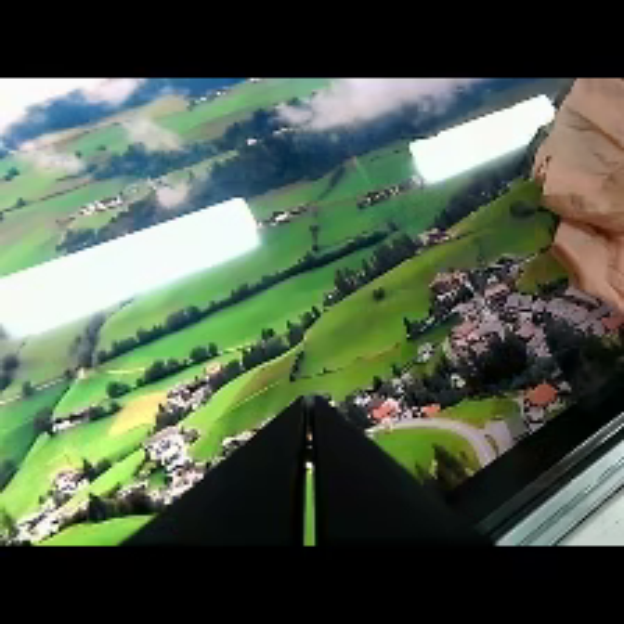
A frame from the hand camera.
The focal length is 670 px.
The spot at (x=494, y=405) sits 0.66 m from the camera.
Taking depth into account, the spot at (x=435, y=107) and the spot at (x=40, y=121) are 0.44 m apart.
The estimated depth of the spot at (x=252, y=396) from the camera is 0.59 m.
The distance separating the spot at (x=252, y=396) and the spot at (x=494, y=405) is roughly 0.25 m.
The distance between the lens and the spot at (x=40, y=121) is 0.60 m.
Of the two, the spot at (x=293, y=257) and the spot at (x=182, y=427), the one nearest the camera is the spot at (x=182, y=427).
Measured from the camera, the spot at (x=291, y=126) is 0.70 m away.
